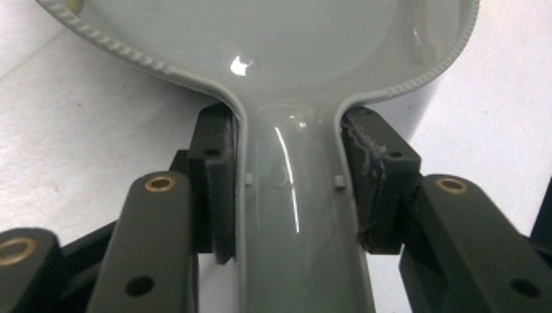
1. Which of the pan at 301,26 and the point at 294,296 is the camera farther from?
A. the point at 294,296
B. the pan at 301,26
B
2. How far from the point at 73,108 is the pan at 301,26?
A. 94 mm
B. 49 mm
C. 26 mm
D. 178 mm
A
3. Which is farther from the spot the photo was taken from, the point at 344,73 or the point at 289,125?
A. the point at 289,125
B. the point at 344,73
B
